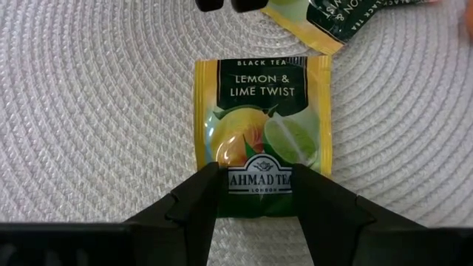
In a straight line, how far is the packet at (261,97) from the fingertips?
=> 36 mm
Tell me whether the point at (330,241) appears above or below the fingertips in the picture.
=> below
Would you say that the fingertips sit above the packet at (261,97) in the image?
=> no
